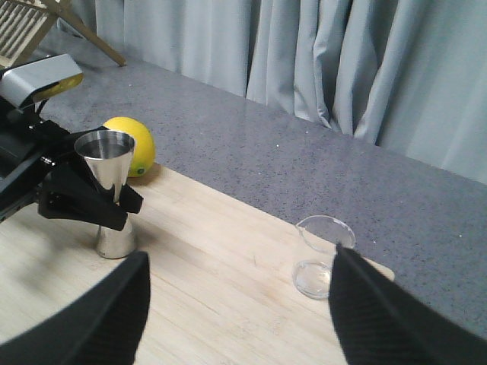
The lemon: how far in front of the fingers, along the direction the hand points in cm? Digits only.
33.2

How much farther forward along the approach axis is the jigger than the fingertips in cm? Digits only.
20.8

Relative to the TCP, is the jigger off to the right? (Y/N)
N

Sideways move to line up with the lemon, please. Answer in cm. Digits only. Use signs: + is right.
-11.7

